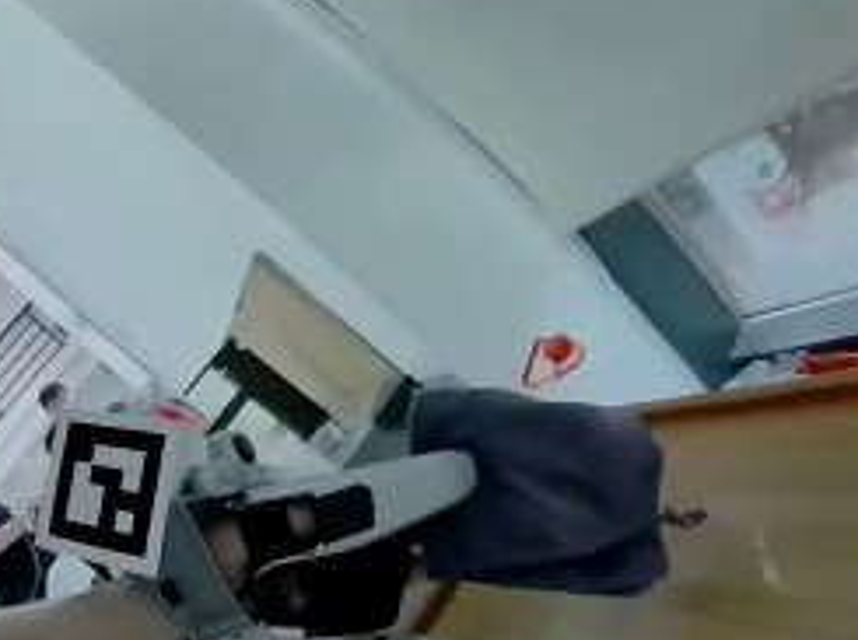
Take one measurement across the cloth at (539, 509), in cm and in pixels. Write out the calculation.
Real size ~ 9.1 cm
Edges: (533, 590), (549, 402)
Size in pixels = sqrt((549 - 533)**2 + (590 - 402)**2) = 189 px
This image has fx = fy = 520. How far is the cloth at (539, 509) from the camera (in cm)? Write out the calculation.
Depth = focal length * real size / size in pixels = 520 * 9.1 / 189 = 25.0 cm
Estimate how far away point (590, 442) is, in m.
0.237
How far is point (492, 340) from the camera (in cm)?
56.1
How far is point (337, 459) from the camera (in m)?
0.517
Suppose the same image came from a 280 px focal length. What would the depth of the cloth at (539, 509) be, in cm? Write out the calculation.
Depth = focal length * real size / size in pixels = 280 * 9.1 / 189 = 13.5 cm
